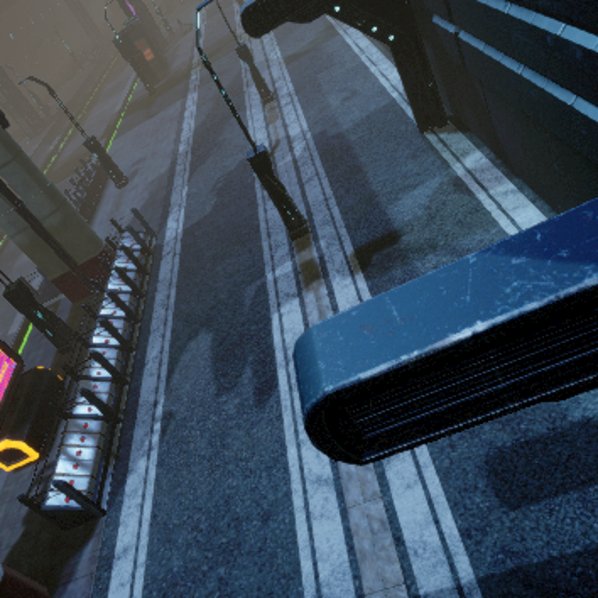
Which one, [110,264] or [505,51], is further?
[110,264]

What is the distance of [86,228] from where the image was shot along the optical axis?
1624cm

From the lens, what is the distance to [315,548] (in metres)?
7.68

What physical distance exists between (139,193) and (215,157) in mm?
3872

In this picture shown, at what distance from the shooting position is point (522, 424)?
7724 mm

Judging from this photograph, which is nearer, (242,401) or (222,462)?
(222,462)

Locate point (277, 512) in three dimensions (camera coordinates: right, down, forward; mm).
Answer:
(-354, 3373, 8371)

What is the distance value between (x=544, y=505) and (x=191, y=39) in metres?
45.6

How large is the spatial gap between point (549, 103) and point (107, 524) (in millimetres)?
10082

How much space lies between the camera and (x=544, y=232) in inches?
118

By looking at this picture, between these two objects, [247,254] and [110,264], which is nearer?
[247,254]

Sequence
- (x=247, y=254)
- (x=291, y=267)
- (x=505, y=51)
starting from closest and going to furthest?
(x=505, y=51) < (x=291, y=267) < (x=247, y=254)

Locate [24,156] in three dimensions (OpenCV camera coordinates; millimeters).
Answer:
(-7758, -4001, 14832)

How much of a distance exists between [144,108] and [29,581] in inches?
1217

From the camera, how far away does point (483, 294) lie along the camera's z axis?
2.87 metres

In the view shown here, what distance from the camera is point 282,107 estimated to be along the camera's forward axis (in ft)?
72.3

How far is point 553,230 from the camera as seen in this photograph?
9.80 ft

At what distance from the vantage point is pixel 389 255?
1185cm

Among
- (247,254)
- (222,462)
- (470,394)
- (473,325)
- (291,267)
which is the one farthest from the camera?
(247,254)

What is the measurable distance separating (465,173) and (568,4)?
664 cm

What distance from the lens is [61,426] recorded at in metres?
12.8

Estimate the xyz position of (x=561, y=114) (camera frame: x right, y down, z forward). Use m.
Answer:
(3.49, -2.47, 7.67)

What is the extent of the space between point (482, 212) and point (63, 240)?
11.9 meters
